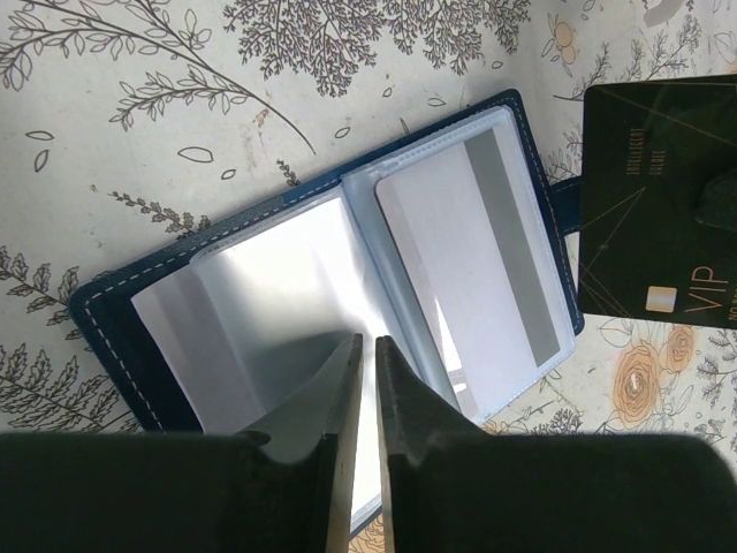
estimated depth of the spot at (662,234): 0.154 meters
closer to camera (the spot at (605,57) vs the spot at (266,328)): the spot at (266,328)
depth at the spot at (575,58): 0.200 meters
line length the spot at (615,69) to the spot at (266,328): 0.190 meters
